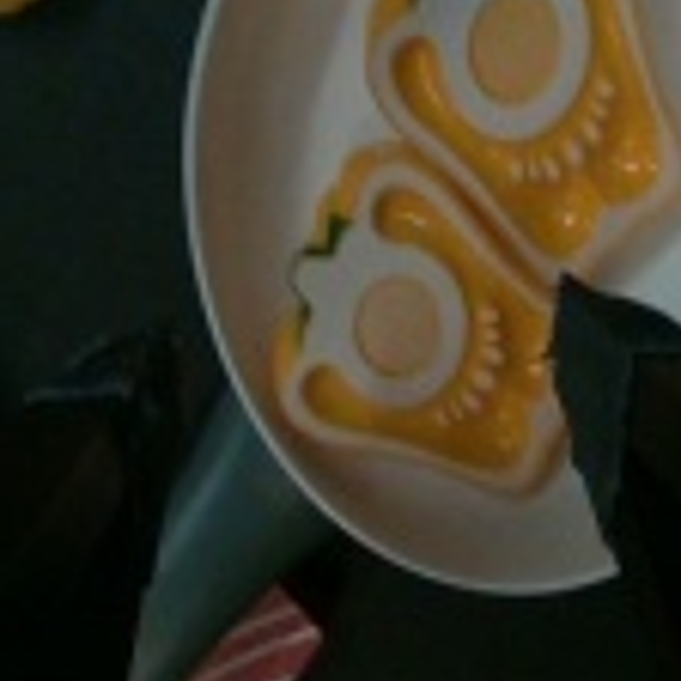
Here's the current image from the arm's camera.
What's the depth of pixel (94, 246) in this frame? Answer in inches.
9.5
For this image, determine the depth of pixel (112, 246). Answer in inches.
9.4
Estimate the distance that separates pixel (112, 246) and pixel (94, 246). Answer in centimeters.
0.5
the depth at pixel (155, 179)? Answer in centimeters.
23.2
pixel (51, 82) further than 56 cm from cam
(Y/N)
N
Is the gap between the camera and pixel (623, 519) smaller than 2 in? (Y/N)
N
